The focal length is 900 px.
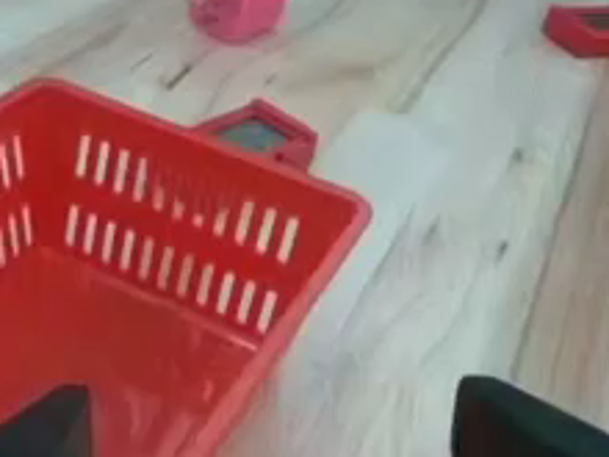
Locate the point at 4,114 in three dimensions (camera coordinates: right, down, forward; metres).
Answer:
(-0.090, -0.034, 0.259)

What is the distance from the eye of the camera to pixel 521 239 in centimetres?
36.2

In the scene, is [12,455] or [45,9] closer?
[12,455]

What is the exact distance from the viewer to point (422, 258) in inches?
13.35

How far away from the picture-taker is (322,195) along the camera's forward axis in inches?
10.01

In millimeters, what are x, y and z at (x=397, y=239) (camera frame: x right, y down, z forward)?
(34, 5, 346)

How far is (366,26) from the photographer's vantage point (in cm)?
50.6

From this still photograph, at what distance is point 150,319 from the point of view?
0.278 meters

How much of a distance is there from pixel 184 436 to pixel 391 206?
15.1 cm

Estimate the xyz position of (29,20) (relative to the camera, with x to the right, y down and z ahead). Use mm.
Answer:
(-138, -103, 438)

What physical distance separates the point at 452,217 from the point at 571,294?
55mm

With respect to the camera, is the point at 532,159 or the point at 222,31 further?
the point at 222,31

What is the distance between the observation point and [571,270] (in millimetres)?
351

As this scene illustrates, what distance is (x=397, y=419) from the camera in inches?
10.65

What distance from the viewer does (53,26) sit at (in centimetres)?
43.7

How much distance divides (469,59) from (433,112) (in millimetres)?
71

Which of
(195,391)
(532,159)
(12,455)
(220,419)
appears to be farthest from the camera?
(532,159)

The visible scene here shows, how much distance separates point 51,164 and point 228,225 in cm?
6.1

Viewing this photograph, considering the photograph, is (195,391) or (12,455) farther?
(195,391)

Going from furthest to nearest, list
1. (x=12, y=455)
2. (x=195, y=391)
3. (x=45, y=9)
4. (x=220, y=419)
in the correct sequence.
(x=45, y=9) → (x=195, y=391) → (x=220, y=419) → (x=12, y=455)

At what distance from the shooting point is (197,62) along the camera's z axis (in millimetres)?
435

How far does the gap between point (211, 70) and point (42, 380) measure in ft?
0.714

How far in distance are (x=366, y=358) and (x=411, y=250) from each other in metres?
0.065
